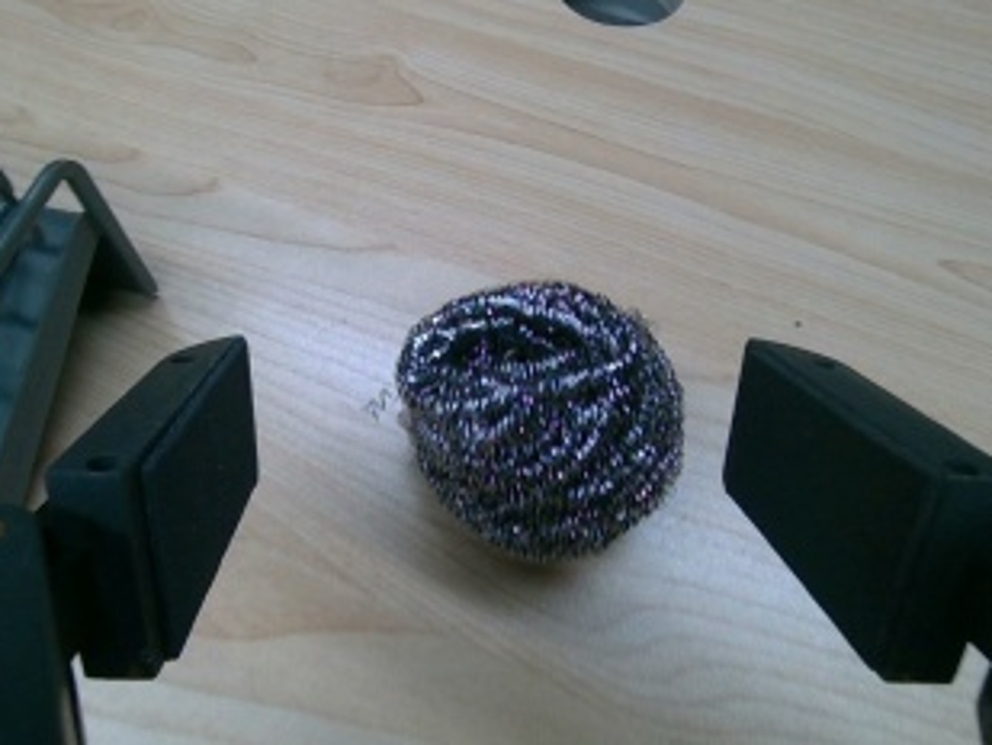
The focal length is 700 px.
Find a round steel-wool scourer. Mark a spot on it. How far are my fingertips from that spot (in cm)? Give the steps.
Where the fingertips would meet: pixel (490, 413), depth ≈ 11.2 cm
Round steel-wool scourer: pixel (544, 412), depth ≈ 13.5 cm
Ahead = object depth - fingertip depth = 13.5 - 11.2 = 2.3 cm
Right of the fingertips ≈ 1.2 cm
Down from the fingertips ≈ 0.2 cm
Straight-line distance = √(ahead² + right² + down²) = √(2.3² + 1.2² + 0.2²) = 2.6 cm
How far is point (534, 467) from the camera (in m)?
0.136
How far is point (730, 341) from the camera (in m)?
0.198
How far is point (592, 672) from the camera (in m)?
0.159
